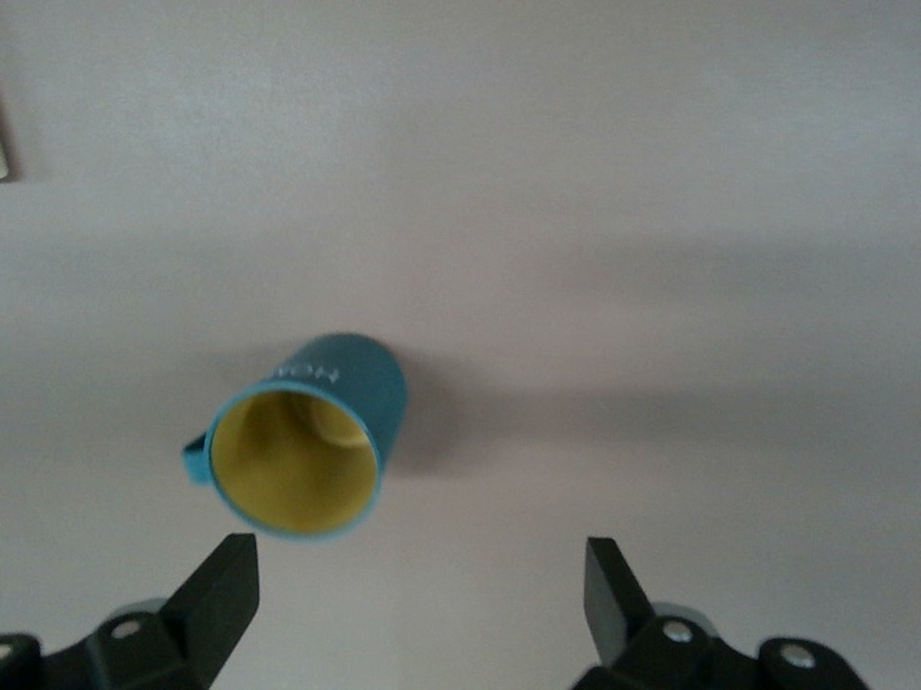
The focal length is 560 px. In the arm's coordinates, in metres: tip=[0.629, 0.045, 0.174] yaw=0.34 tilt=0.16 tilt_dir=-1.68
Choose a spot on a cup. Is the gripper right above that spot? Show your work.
Cup: pixel (295, 449)
Where the gripper would land: (464, 369)
Offset right in the image ≈ -0.099 m
Offset up in the image ≈ -0.043 m
Image right, in the arm's axes = (cos(yaw), sin(yaw)) = (cos(0.34), sin(0.34)) = (0.943, 0.333)
Image up, in the arm's axes = (-sin(yaw), cos(yaw)) = (-0.333, 0.943)
Move = offset right × image right + offset up × image up = -0.099 × (0.943, 0.333) + (-0.043) × (-0.333, 0.943) = (-0.079, -0.074) m
Goal = tip + move = (0.629, 0.045) + (-0.079, -0.074) = (0.550, -0.029) m
Distance to move = √((-0.079)² + (-0.074)²) = 0.108 m
Lined up (within 0.02 m)? 0.108 ≥ 0.02, so no
